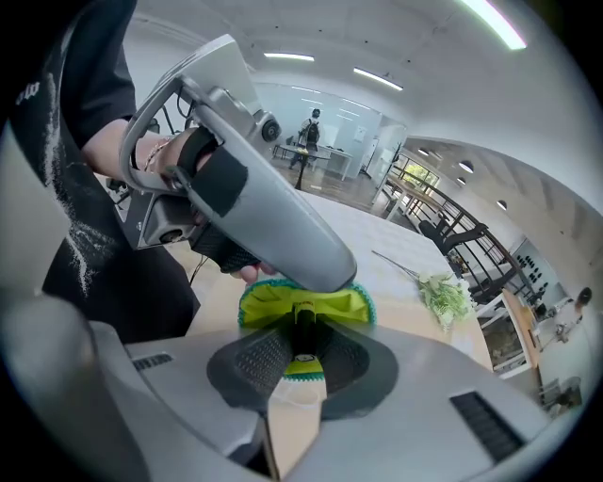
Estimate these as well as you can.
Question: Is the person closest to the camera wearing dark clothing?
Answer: Yes, dark clothing

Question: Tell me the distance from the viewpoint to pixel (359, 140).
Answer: 365.7 cm.

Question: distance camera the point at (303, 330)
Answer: 7.6 cm.

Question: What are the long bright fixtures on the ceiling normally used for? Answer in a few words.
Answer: Lighting the room

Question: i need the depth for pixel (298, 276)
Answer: 6.6 cm.

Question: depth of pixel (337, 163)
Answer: 399.4 cm.

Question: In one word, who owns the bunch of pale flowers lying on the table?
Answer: Unknown

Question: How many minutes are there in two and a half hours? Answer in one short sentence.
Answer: There are 150 minutes in two and a half hours.

